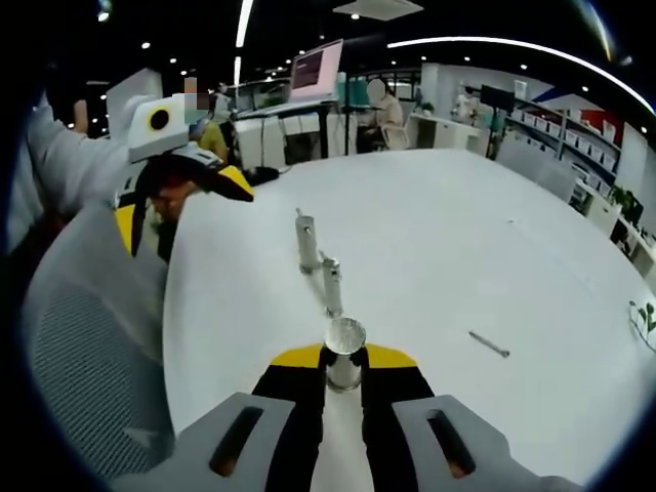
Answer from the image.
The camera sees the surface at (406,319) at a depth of 193 millimetres.
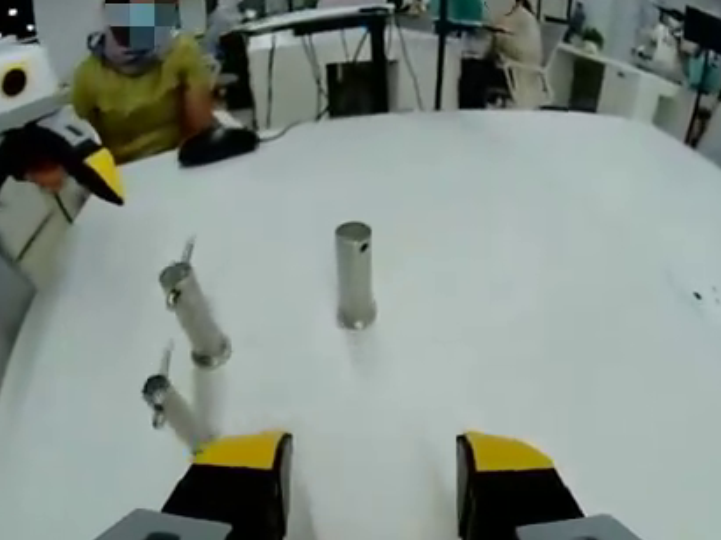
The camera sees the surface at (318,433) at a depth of 173 millimetres.
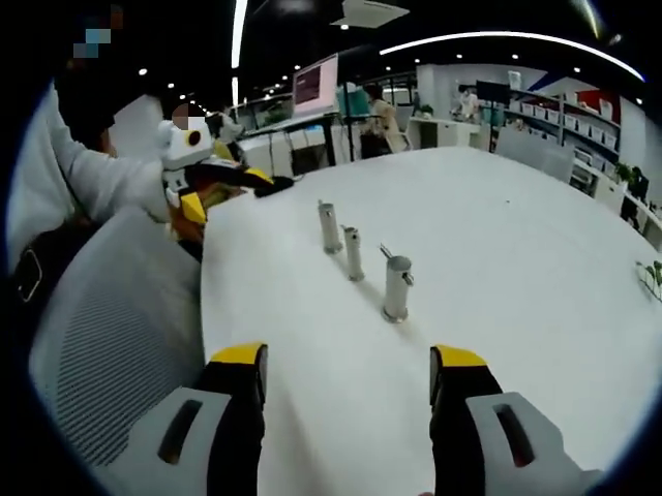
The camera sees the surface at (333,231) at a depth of 278 millimetres.
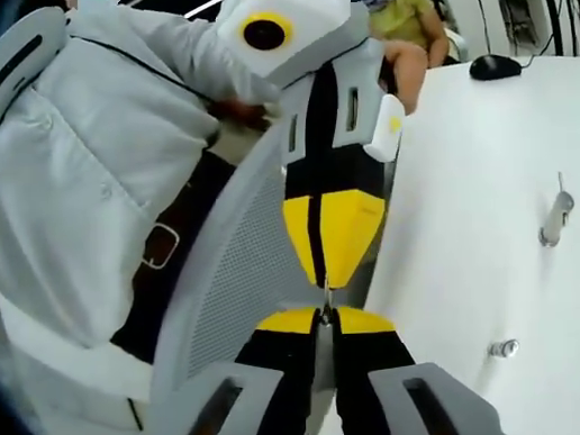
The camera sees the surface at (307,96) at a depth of 135 millimetres.
